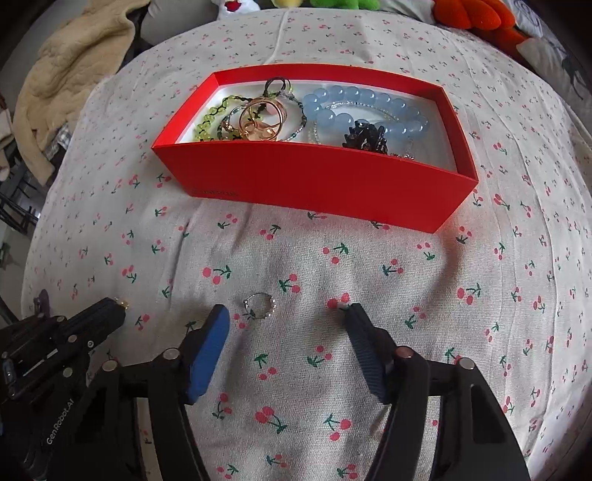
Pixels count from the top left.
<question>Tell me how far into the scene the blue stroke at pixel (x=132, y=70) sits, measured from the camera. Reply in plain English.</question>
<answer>I don't see a blue stroke.</answer>
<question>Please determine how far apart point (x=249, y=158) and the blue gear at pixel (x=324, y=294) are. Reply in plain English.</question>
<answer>The camera can't see the blue gear from here.</answer>
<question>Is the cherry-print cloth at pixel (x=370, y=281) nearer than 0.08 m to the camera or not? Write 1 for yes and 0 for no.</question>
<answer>0</answer>
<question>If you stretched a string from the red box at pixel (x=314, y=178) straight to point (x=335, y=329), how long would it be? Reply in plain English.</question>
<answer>I get 0.079 m.</answer>
